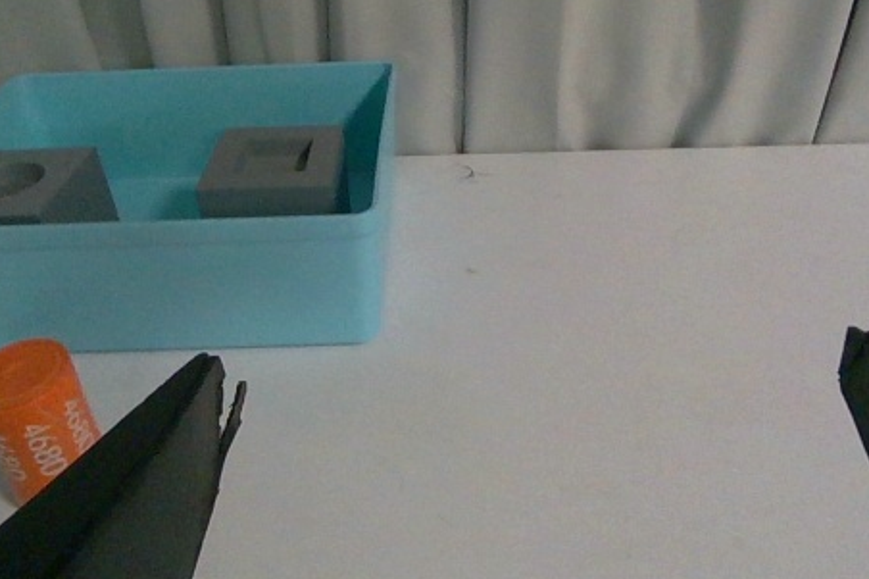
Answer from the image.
With depth held fixed, what translation aligns the gripper with the orange cylinder in cm? Return JSON. Use signs: + is right and down.

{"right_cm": -20.0, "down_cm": 18.5}

Tell me how much farther the gripper must advance to line up with the orange cylinder. (in cm) Return JSON.

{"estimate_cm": 17.8}

Please tell me the depth of the blue box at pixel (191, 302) as seen from the camera. (in cm) Return JSON.

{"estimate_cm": 46.3}

For alignment with the blue box, would you move the gripper left or right? Return JSON.

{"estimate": "left"}

